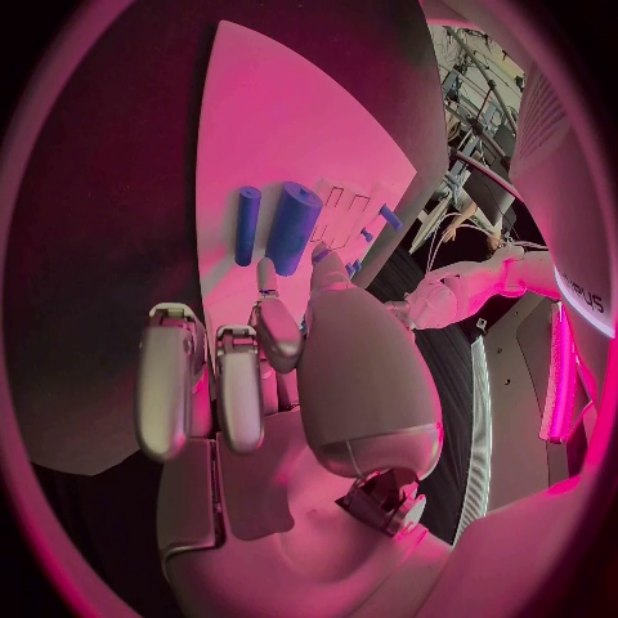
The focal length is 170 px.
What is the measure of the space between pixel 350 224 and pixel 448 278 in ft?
0.962

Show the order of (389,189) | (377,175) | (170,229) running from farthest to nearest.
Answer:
(389,189) > (377,175) > (170,229)

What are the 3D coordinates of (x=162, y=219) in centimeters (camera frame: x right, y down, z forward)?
(-8.4, -4.2, 7.8)

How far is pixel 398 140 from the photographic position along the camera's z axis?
6.64 inches

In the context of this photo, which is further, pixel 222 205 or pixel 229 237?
pixel 229 237

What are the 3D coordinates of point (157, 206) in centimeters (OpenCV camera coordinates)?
(-8.2, -4.6, 7.1)

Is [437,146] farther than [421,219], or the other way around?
[421,219]

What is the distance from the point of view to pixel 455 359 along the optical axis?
63.63 inches

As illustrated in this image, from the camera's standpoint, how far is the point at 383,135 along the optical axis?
0.145m

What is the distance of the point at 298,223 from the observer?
0.120m

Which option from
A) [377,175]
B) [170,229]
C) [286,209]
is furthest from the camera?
[377,175]

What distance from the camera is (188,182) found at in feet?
0.249

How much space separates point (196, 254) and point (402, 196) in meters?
0.398

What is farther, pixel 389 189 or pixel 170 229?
pixel 389 189

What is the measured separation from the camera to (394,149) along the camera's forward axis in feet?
0.575

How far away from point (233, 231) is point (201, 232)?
2.5 cm

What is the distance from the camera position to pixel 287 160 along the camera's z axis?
10.7 centimetres

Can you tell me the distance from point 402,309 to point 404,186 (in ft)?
0.703

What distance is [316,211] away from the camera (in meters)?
0.118

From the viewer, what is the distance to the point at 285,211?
0.388 ft

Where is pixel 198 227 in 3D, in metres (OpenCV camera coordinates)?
(-0.069, -0.042, 0.096)

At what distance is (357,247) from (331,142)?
0.214m

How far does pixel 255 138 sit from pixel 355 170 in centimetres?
12.2
